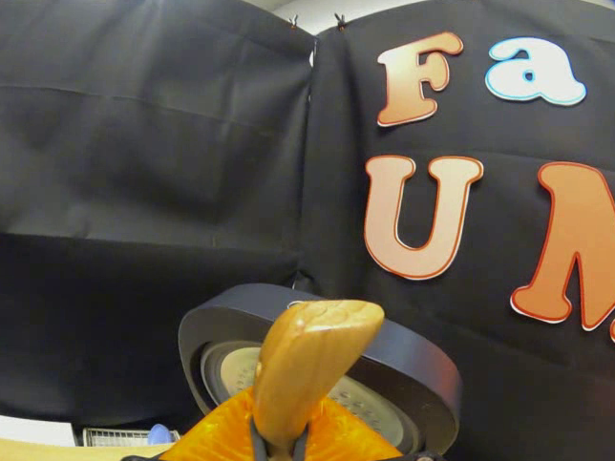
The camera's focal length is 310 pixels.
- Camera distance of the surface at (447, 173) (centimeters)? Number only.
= 58.2
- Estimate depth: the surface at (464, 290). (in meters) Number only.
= 0.524
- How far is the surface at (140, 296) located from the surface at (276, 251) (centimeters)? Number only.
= 41.0
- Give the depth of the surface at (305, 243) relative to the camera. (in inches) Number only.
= 33.5
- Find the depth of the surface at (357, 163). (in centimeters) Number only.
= 77.8
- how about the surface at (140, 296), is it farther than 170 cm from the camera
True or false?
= false
